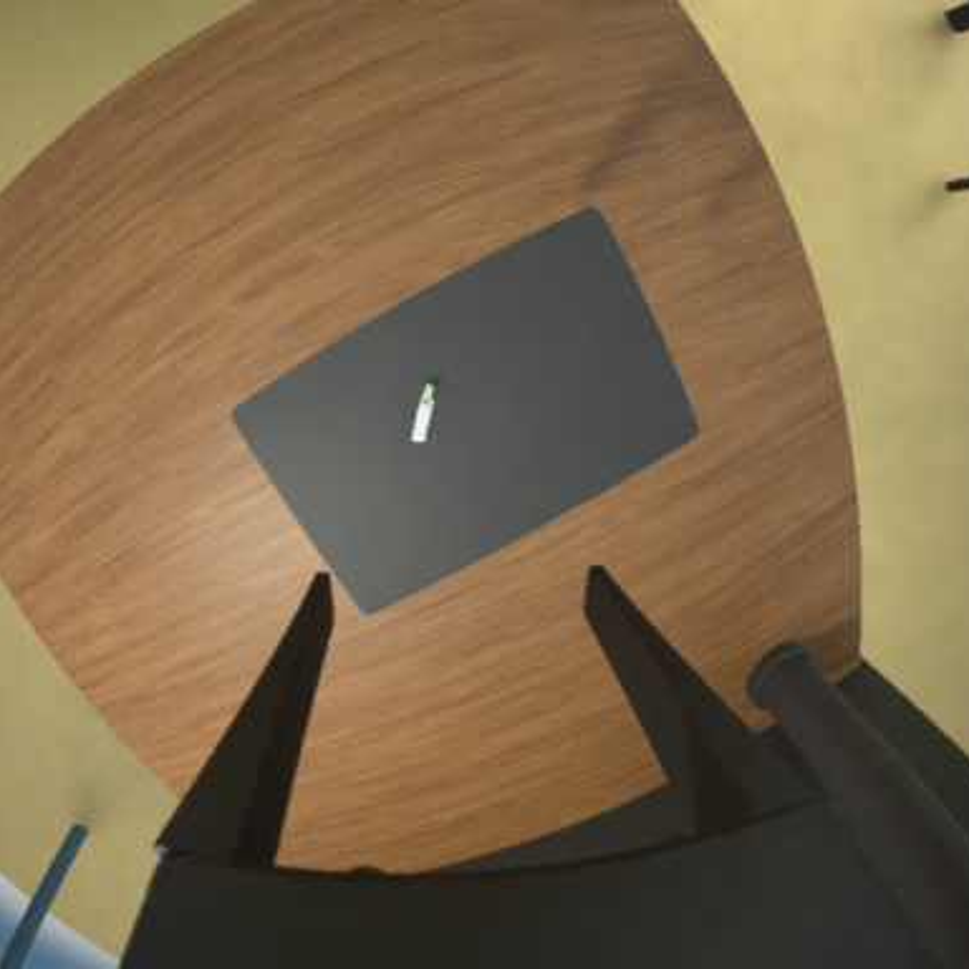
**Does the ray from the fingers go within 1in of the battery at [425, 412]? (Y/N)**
Y.

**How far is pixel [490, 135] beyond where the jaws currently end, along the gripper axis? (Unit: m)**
0.264m.

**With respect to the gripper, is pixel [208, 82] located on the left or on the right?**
Left.

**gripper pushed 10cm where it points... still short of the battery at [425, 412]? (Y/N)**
Y.

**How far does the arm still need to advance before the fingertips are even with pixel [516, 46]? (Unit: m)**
0.265m.

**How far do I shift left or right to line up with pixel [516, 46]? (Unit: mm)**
Right by 65mm.

